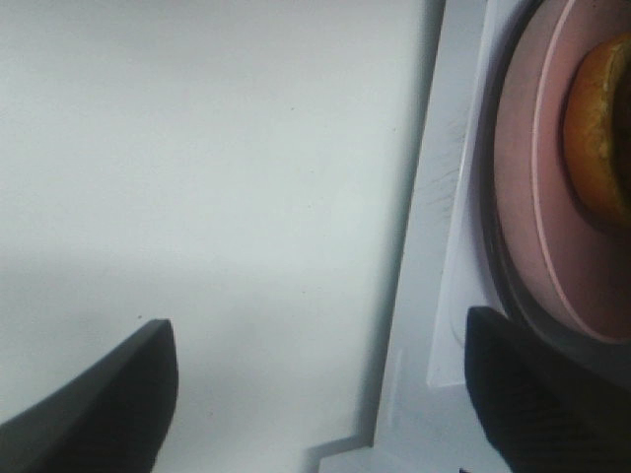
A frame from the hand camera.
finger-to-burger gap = 21.3 centimeters
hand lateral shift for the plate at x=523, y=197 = 9.6 centimeters right
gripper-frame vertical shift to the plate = 0.1 centimeters up
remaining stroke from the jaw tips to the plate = 11.0 centimeters
